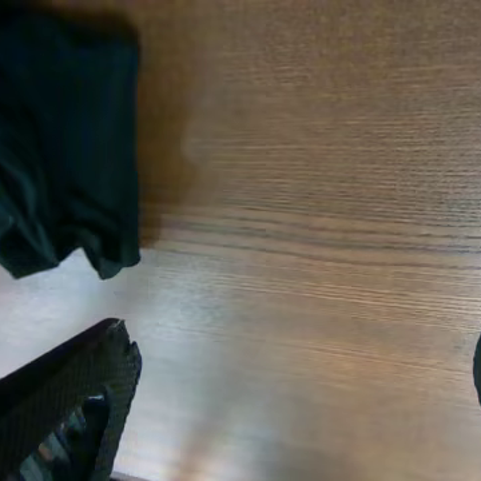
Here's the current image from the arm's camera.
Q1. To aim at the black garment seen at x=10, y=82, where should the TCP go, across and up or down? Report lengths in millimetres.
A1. Left by 163 mm, up by 52 mm

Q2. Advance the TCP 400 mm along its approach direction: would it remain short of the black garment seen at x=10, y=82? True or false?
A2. False

